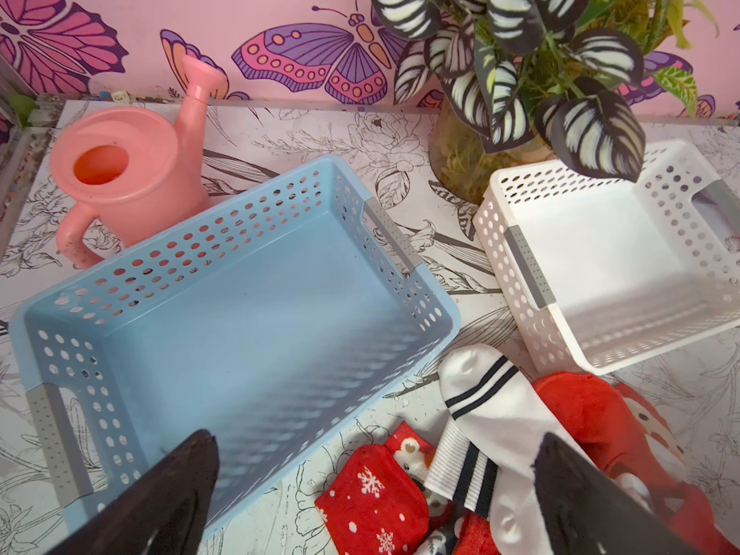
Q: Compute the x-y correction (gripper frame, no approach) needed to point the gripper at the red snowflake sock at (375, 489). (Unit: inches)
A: left 0.0; down 7.6
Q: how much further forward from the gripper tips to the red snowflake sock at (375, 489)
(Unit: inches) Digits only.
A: 4.0
